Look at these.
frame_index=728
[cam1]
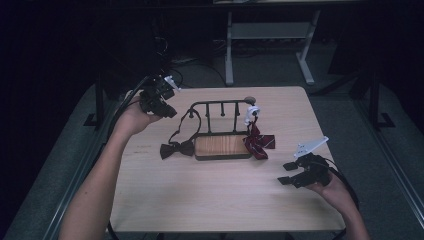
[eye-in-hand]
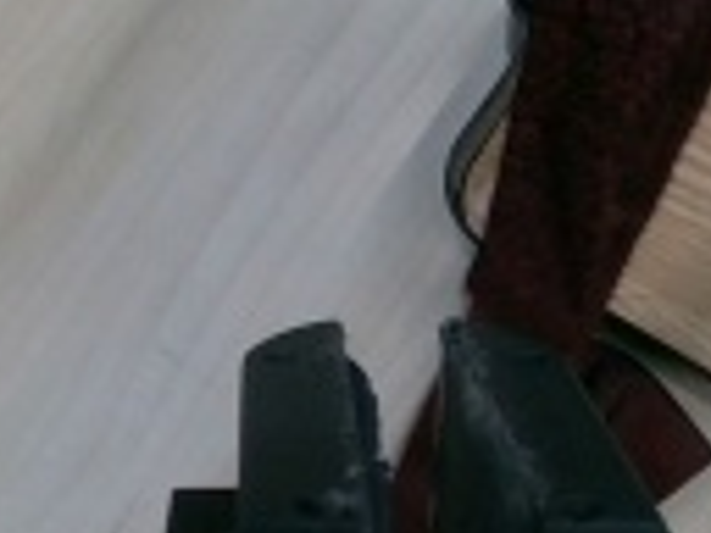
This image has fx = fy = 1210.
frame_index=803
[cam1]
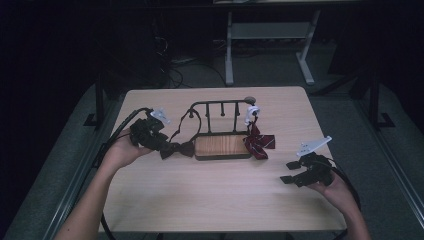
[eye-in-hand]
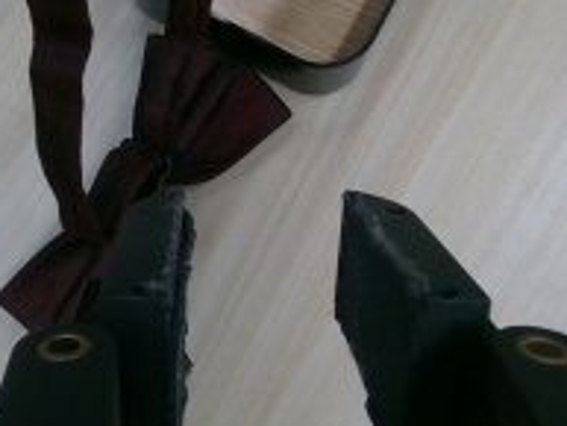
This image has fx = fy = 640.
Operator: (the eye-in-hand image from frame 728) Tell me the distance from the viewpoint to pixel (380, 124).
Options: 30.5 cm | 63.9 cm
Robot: 30.5 cm
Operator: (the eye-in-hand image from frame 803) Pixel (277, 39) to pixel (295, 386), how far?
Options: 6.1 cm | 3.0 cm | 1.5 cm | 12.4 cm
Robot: 12.4 cm
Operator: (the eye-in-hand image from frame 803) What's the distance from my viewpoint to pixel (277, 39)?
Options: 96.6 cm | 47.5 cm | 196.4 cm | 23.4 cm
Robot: 23.4 cm
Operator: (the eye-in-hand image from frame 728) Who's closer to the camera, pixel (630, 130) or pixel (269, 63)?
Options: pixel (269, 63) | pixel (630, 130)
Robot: pixel (630, 130)
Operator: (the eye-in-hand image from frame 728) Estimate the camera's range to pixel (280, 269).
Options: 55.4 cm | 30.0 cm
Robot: 30.0 cm
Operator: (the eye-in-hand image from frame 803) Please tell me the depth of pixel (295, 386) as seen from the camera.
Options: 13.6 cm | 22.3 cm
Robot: 22.3 cm
